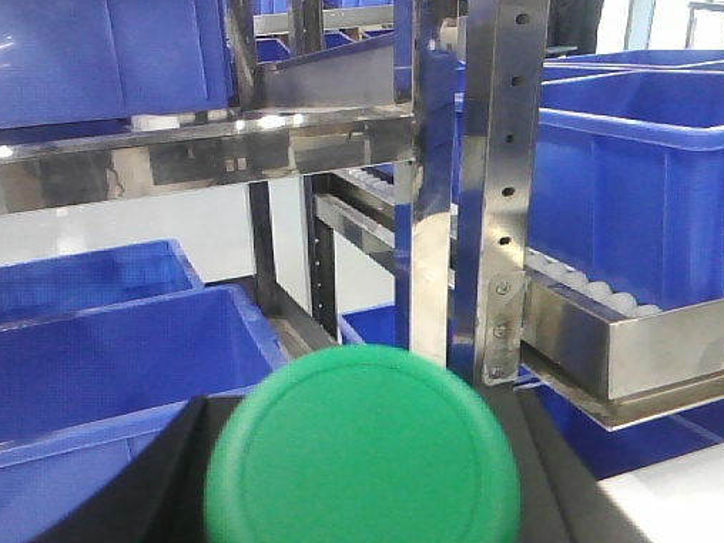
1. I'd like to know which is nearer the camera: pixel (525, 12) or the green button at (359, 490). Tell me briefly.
The green button at (359, 490), by the look of it.
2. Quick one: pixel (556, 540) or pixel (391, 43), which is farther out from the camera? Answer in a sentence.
I think pixel (391, 43).
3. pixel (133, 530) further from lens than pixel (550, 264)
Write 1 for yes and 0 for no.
0
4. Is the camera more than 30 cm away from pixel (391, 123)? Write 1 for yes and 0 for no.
1
